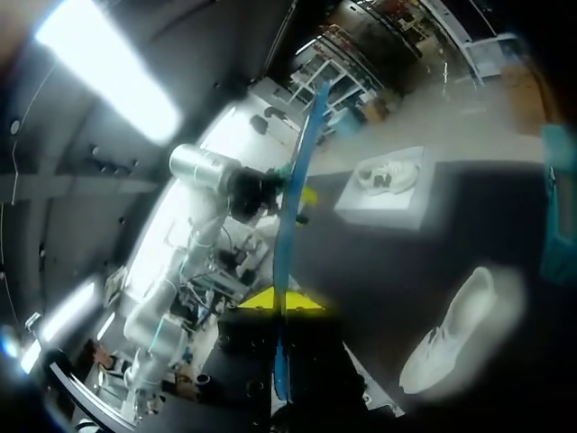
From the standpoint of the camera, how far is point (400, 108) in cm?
237.7

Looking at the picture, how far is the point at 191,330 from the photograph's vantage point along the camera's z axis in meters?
4.371

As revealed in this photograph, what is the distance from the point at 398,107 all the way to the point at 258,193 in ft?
11.396

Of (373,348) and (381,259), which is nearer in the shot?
(373,348)

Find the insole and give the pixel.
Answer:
(297,189)

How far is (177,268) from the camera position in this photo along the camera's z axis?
66.1 centimetres

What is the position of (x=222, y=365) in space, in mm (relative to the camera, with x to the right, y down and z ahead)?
(-23, 55, 53)

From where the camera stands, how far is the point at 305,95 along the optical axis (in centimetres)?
409.1

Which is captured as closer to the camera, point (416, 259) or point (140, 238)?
point (416, 259)

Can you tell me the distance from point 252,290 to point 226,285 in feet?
1.129

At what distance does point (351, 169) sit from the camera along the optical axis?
2773 mm

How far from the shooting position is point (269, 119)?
4.381 metres

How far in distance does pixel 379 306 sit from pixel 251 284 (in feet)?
7.032

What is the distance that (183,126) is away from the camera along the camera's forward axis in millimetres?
3758

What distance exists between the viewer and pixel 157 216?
3.833 meters

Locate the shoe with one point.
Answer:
(455, 336)

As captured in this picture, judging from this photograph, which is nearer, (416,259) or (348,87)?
(416,259)

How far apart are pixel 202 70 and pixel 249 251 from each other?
408.8 centimetres

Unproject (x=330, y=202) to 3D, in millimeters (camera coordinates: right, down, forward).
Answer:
(273, -93, 1069)
